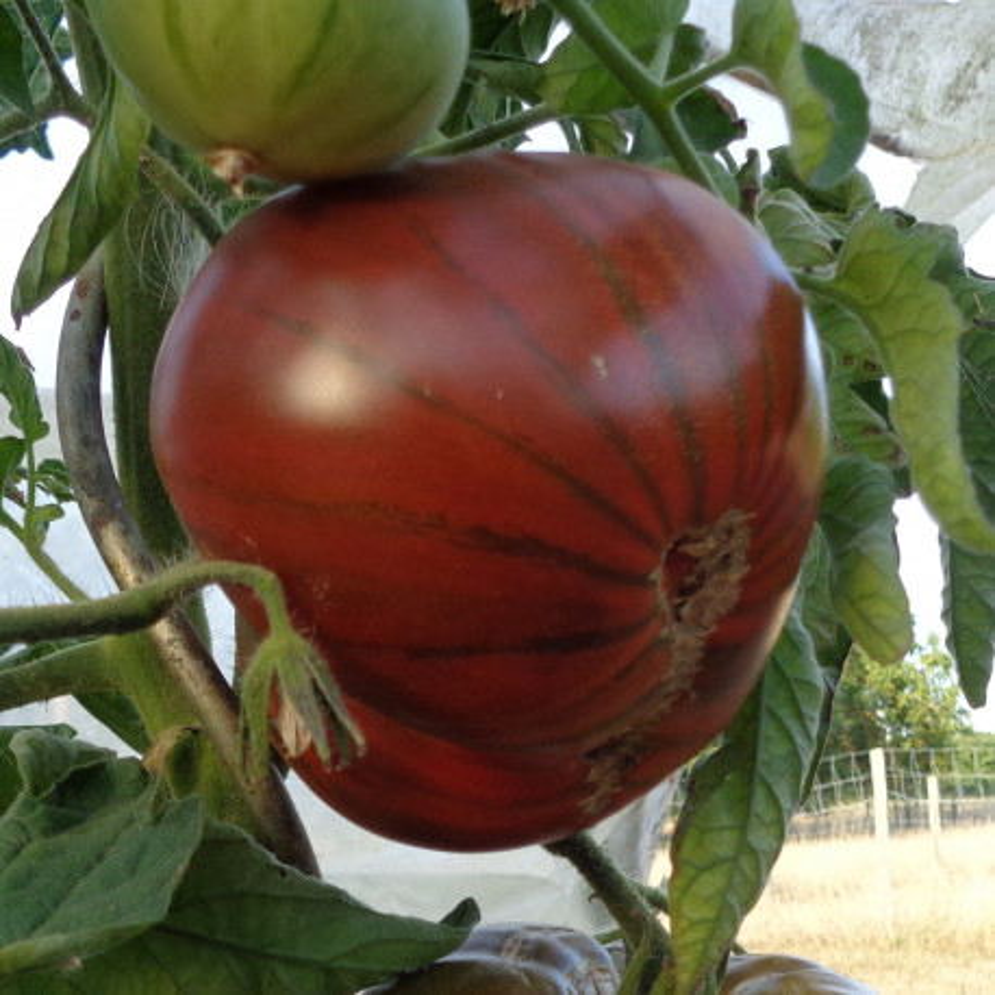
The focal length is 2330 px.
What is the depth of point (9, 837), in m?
0.358
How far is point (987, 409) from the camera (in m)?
0.412
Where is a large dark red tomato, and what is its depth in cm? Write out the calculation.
Pixel: (505, 474)
Edges: (400, 168), (622, 800)
Span in pixels = sqrt((622 - 400)**2 + (800 - 168)**2) = 670 px
Physical span ~ 9.0 cm
Depth = focal length * physical span / span in pixels = 2330 * 9.0 / 670 = 31.3 cm
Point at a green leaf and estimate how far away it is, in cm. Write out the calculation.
Pixel: (85, 203)
Edges: (18, 320), (137, 107)
Span in pixels = sqrt((137 - 18)**2 + (320 - 107)**2) = 244 px
Physical span ~ 3.9 cm
Depth = focal length * physical span / span in pixels = 2330 * 3.9 / 244 = 37.2 cm
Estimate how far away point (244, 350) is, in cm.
31.7
